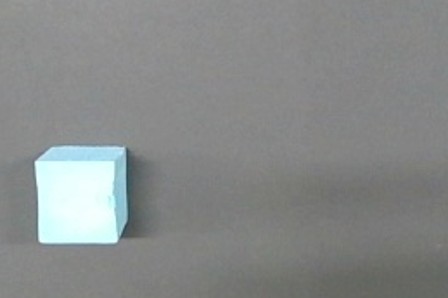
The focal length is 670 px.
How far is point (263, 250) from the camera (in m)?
0.559
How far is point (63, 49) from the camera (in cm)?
51.6
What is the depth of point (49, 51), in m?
0.516
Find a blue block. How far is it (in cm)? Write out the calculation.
Position in the image: (82, 181)
Opposite edges: (38, 194), (125, 194)
Size in pixels = 125 - 38 = 87 px
True size ≈ 6.3 cm
Distance = focal length * true size / size in pixels = 670 * 6.3 / 87 = 48.5 cm
